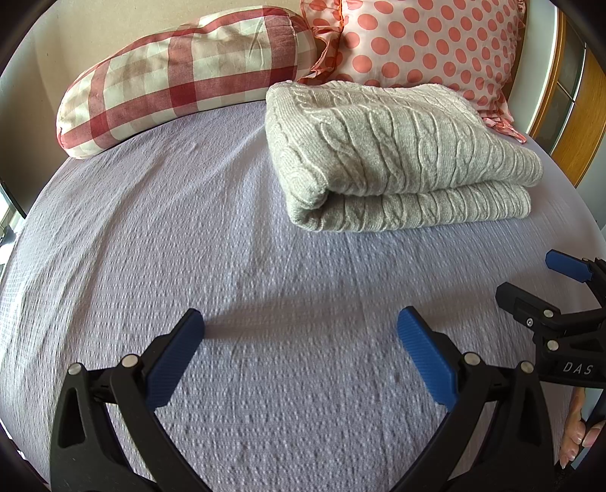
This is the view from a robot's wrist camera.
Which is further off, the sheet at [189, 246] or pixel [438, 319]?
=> Farther: the sheet at [189, 246]
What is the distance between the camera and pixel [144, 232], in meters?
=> 0.141 meters or so.
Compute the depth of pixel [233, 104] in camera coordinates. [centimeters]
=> Around 26.8 centimeters.
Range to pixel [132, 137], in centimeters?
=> 23.7 centimeters or so.
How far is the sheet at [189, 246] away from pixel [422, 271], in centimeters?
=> roughly 14.4 centimeters
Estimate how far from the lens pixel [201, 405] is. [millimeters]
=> I'd estimate 84 millimeters.
